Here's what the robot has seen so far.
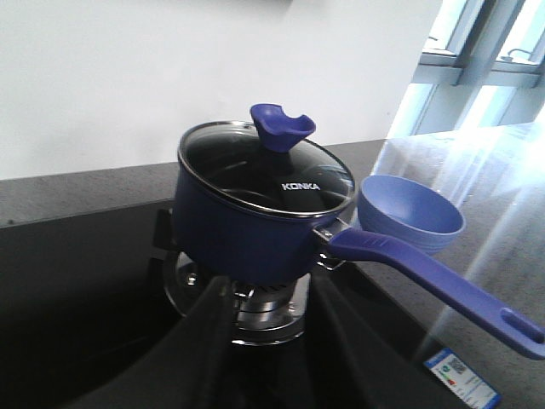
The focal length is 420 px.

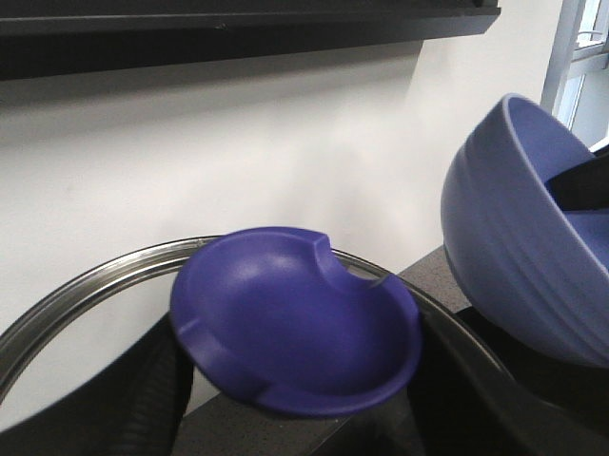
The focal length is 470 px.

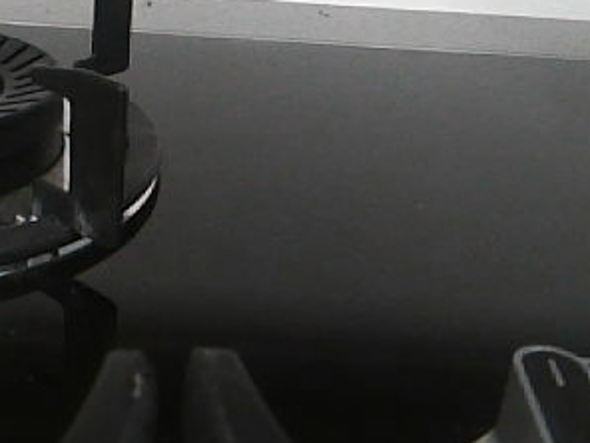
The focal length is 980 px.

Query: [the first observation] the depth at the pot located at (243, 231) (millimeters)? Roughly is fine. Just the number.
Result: 326
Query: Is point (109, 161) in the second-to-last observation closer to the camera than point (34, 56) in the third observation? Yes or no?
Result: Yes.
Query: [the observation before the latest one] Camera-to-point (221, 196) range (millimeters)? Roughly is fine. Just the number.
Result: 357
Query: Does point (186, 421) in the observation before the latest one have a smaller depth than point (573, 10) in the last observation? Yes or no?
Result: Yes.
